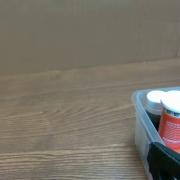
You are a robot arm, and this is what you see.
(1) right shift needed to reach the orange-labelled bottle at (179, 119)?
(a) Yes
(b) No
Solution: (a) Yes
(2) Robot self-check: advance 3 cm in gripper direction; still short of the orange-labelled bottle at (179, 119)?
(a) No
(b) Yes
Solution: (b) Yes
